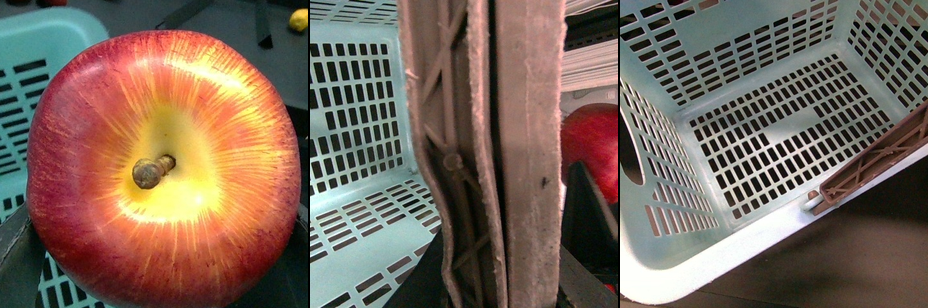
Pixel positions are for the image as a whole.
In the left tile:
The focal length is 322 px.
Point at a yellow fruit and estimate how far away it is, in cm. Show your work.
Location: (301, 18)
Edge pixels: (295, 31), (306, 8)
Apparent span = sqrt((306 - 295)**2 + (31 - 8)**2) = 25 px
Actual span ~ 8.5 cm
Depth = focal length * actual span / apparent span = 322 * 8.5 / 25 = 109.5 cm
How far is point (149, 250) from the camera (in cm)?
6.9
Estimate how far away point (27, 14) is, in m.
0.234
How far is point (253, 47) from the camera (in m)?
1.002
